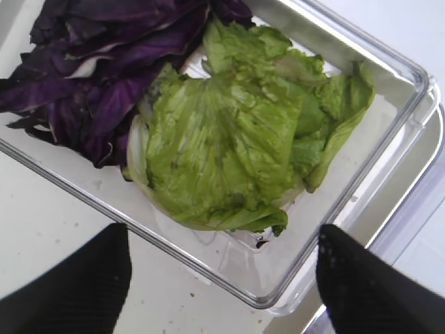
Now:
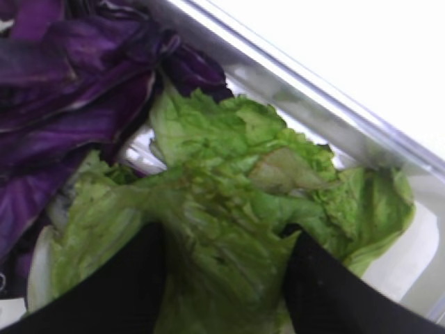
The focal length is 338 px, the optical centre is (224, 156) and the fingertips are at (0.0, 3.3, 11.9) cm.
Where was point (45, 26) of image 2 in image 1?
out of view
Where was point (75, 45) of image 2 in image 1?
out of view
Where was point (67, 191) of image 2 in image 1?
[150, 91]
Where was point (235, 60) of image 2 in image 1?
[258, 2]
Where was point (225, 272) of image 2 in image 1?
[258, 129]
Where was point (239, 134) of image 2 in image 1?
[261, 50]
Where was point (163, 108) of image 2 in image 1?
[212, 34]
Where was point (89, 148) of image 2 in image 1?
[165, 61]
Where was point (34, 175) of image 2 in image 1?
[131, 78]
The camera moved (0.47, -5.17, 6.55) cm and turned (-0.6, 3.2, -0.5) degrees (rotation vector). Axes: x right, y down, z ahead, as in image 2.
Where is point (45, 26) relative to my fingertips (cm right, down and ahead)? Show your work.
Match in image 1: out of view, so can't triangulate
Estimated depth ≈ 11.1 cm
Right of the camera = (x - centre x) * depth / focal length = (45 - 224) * 11.1 / 338 = -5.9 cm
Down from the camera = (y - centre y) * depth / focal length = (26 - 156) * 11.1 / 338 = -4.3 cm
Offset = (right, down, depth) - fingertips = (-5.9, -4.3, 11.1) - (0.0, 3.3, 11.9) = (-5.9, -7.6, -0.8) cm
Is that point where the fingertips would close? no
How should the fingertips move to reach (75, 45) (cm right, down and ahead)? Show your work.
Match in image 1: out of view, so can't triangulate
Estimated depth ≈ 11.1 cm
Right of the camera = (x - centre x) * depth / focal length = (75 - 224) * 11.1 / 338 = -4.9 cm
Down from the camera = (y - centre y) * depth / focal length = (45 - 156) * 11.1 / 338 = -3.6 cm
Offset = (right, down, depth) - fingertips = (-4.9, -3.6, 11.1) - (0.0, 3.3, 11.9) = (-4.9, -6.9, -0.8) cm
Is that point where the fingertips would close? no
